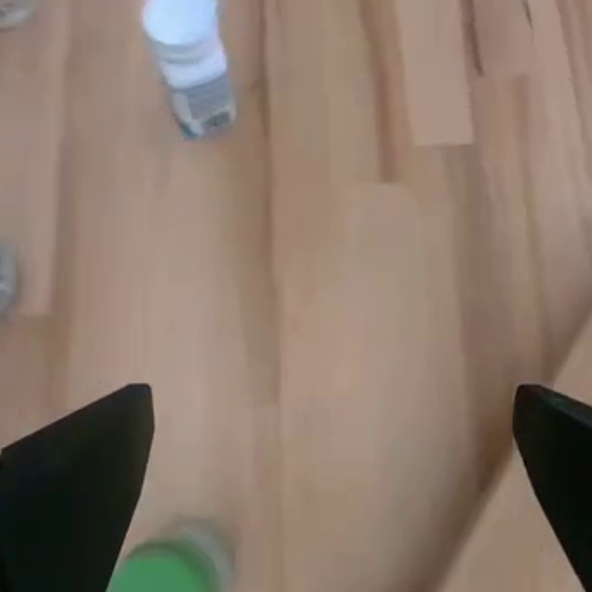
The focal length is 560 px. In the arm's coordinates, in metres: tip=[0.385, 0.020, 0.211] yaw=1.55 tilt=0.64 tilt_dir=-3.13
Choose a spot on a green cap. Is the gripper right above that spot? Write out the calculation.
Green cap: at (163, 584)
Spot straight below the gripper: (316, 447)
Offset right in the picture ≈ -0.062 m
Offset up in the picture ≈ -0.055 m
Picture right, in the arm's axes = (cos(yaw), sin(yaw)) = (cos(1.55), sin(1.55)) = (0.021, 1.000)
Picture up, in the arm's axes = (-sin(yaw), cos(yaw)) = (-1.000, 0.021)
Move = offset right × picture right + offset up × picture up = -0.062 × (0.021, 1.000) + (-0.055) × (-1.000, 0.021) = (0.054, -0.063) m
Target = tip + move = (0.385, 0.020) + (0.054, -0.063) = (0.439, -0.043) m
Length of the move = √(0.054² + (-0.063)²) = 0.083 m
Lined up (within 0.02 m)? 0.083 ≥ 0.02, so no
